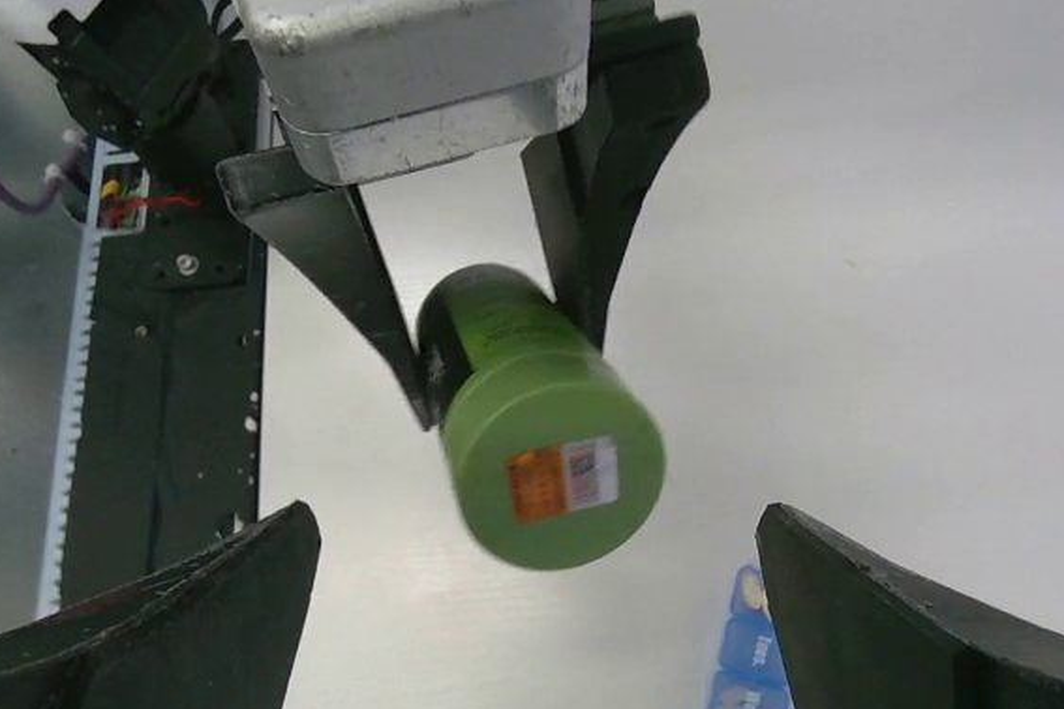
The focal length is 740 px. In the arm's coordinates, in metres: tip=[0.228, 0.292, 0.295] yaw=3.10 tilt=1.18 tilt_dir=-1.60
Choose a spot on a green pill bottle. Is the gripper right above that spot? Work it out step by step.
Green pill bottle: pixel (554, 454)
Where the gripper would land: (543, 540)
Offset right in the picture ≈ 0.002 m
Offset up in the picture ≈ 0.016 m
Picture right, in the arm's axes = (cos(yaw), sin(yaw)) = (cos(3.10), sin(3.10)) = (-0.999, 0.042)
Picture up, in the arm's axes = (-sin(yaw), cos(yaw)) = (-0.042, -0.999)
Move = offset right × picture right + offset up × picture up = 0.002 × (-0.999, 0.042) + 0.016 × (-0.042, -0.999) = (-0.003, -0.016) m
New position = tip + move = (0.228, 0.292) + (-0.003, -0.016) = (0.225, 0.276) m
Distance to move = √((-0.003)² + (-0.016)²) = 0.016 m
Lined up (within 0.02 m)? 0.016 < 0.02, so yes
